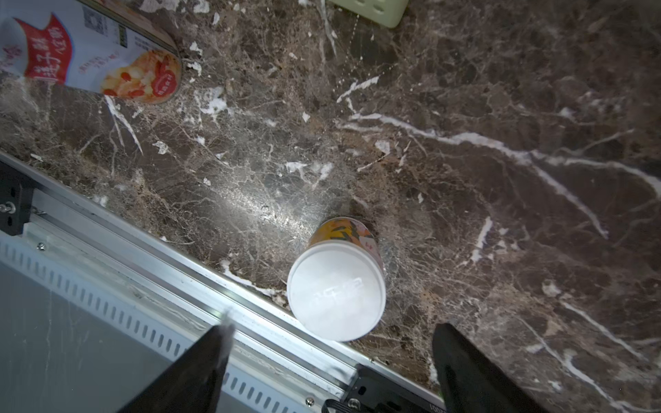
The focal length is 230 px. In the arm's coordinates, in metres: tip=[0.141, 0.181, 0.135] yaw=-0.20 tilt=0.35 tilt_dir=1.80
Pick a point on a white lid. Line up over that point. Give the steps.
White lid: at (336, 286)
Spot straight below the gripper: (342, 277)
Gap right in the picture ≈ -0.004 m
Gap up in the picture ≈ -0.006 m
Picture right, in the arm's axes = (cos(yaw), sin(yaw)) = (cos(-0.20), sin(-0.20)) = (0.980, -0.199)
Picture up, in the arm's axes = (-sin(yaw), cos(yaw)) = (0.199, 0.980)
Move = gap right × picture right + gap up × picture up = -0.004 × (0.980, -0.199) + (-0.006) × (0.199, 0.980) = (-0.005, -0.005) m
Target = tip + move = (0.141, 0.181) + (-0.005, -0.005) = (0.136, 0.176) m
Length of the move = √((-0.005)² + (-0.005)²) = 0.007 m
Lined up before the move (within 0.02 m)? 0.007 < 0.02, so yes
